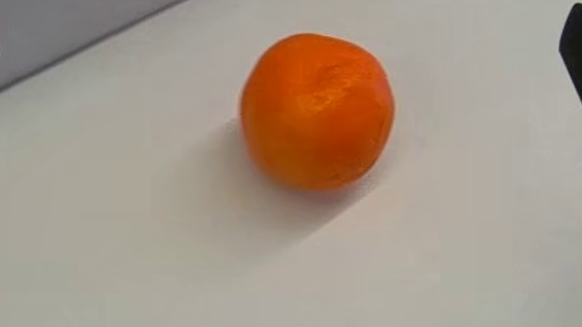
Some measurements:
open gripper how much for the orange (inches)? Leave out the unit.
2.9
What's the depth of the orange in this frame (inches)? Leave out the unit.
13.1
